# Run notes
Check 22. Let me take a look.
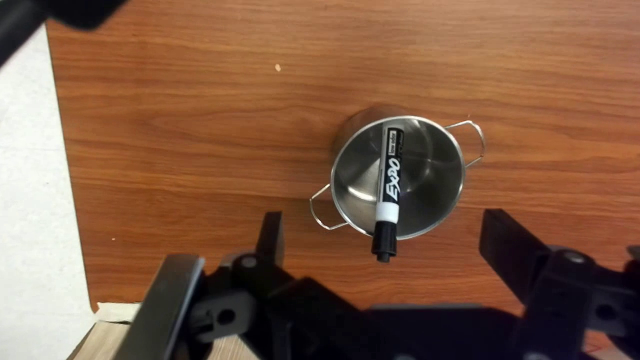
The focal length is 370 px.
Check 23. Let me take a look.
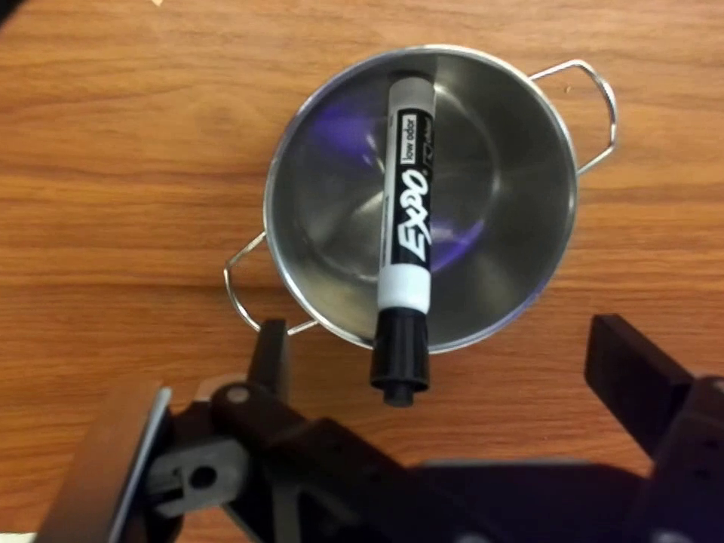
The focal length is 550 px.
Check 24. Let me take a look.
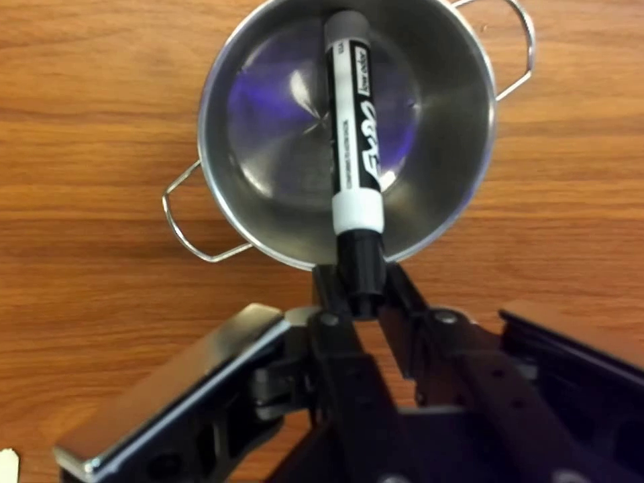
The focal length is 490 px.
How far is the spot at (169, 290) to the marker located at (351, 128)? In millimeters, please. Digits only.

129

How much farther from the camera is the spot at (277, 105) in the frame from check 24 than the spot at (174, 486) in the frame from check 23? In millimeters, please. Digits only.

109

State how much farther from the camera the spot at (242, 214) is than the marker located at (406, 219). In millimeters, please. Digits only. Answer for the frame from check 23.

58

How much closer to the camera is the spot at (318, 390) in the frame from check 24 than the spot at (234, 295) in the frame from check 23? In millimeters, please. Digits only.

137

